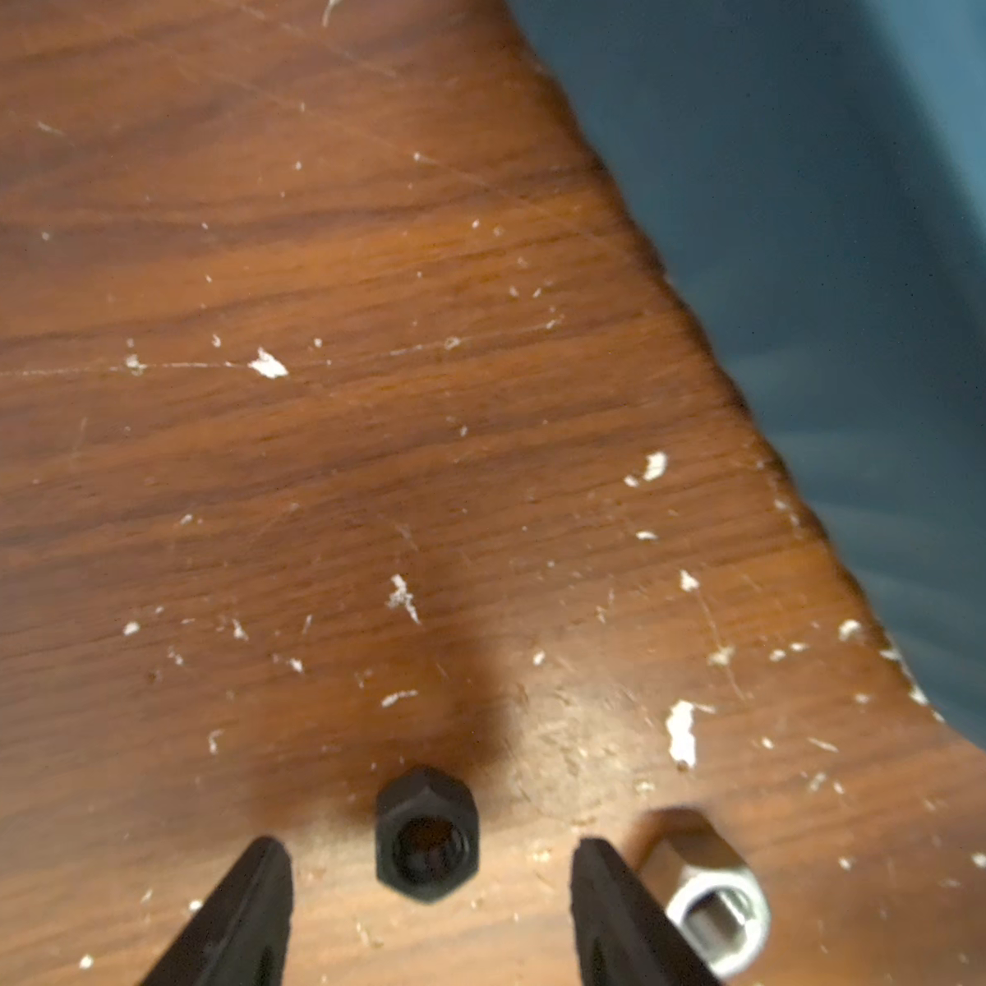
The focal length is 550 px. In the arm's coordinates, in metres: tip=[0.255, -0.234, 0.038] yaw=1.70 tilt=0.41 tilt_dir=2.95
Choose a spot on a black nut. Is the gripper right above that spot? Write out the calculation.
Black nut: pixel (426, 861)
Where the gripper would land: (416, 811)
Error right in the image ≈ 0.002 m
Error up in the image ≈ -0.011 m
Image right, in the arm's axes = (cos(yaw), sin(yaw)) = (cos(1.70), sin(1.70)) = (-0.129, 0.992)
Image up, in the arm's axes = (-sin(yaw), cos(yaw)) = (-0.992, -0.129)
Move = error right × image right + error up × image up = 0.002 × (-0.129, 0.992) + (-0.011) × (-0.992, -0.129) = (0.011, 0.003) m
Target = tip + move = (0.255, -0.234) + (0.011, 0.003) = (0.266, -0.231) m
Distance to move = √(0.011² + 0.003²) = 0.011 m
Lined up (within 0.02 m)? 0.011 < 0.02, so yes
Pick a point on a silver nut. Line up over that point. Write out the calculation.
Silver nut: pixel (713, 913)
Where the gripper would land: (416, 811)
Error right in the image ≈ 0.065 m
Error up in the image ≈ -0.028 m
Image right, in the arm's axes = (cos(yaw), sin(yaw)) = (cos(1.70), sin(1.70)) = (-0.129, 0.992)
Image up, in the arm's axes = (-sin(yaw), cos(yaw)) = (-0.992, -0.129)
Move = error right × image right + error up × image up = 0.065 × (-0.129, 0.992) + (-0.028) × (-0.992, -0.129) = (0.019, 0.068) m
Target = tip + move = (0.255, -0.234) + (0.019, 0.068) = (0.274, -0.166) m
Distance to move = √(0.019² + 0.068²) = 0.071 m
Lined up already (within 0.02 m)? 0.071 ≥ 0.02, so no
